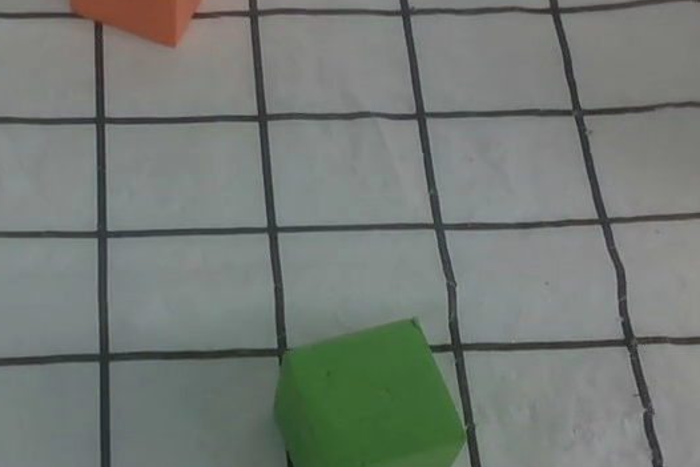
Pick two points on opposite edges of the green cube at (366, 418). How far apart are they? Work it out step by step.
Real size ≈ 4.3 cm
Edges: (285, 442), (450, 395)
Size in pixels = √((450 − 285)² + (442 − 395)²) = 172 px
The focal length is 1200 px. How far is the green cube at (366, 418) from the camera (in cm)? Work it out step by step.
Depth = focal length × real size / size in pixels = 1200 × 4.3 / 172 = 30.0 cm
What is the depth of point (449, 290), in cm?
34.6
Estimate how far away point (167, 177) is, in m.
0.357
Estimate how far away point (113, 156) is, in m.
0.359
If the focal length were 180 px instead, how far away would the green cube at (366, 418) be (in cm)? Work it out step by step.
Depth = focal length × real size / size in pixels = 180 × 4.3 / 172 = 4.5 cm
